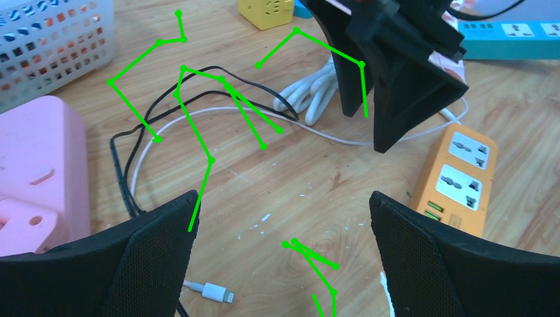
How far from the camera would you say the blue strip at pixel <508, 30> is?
40.0 cm
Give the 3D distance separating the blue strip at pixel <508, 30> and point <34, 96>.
58.4 cm
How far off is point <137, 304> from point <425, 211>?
19.7 cm
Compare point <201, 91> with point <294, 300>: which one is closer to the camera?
Point <294, 300>
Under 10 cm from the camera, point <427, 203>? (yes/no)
No
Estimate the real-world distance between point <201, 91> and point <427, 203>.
25.0 cm
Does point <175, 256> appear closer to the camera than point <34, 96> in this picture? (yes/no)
Yes
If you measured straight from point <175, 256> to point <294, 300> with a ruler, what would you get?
10.9 cm
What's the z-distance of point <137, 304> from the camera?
8.8 cm
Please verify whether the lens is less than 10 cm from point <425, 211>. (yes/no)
No
